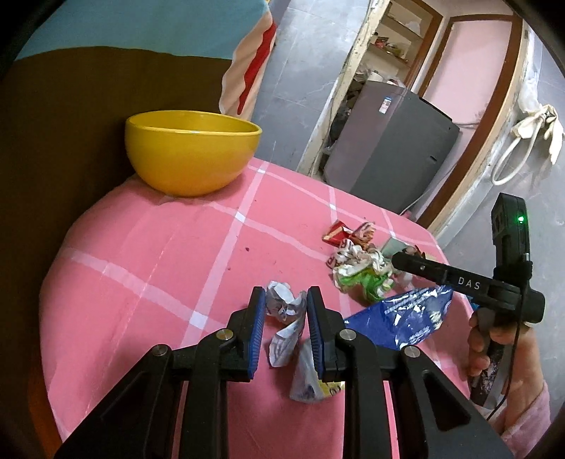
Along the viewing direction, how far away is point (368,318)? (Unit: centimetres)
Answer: 12.7 cm
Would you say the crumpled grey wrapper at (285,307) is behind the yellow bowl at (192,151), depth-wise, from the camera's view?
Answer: no
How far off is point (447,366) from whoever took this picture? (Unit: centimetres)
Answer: 14.2 cm
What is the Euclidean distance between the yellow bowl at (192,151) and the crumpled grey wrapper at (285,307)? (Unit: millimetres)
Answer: 123 mm
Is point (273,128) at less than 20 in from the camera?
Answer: no
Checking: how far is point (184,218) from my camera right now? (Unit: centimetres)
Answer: 16.0 cm
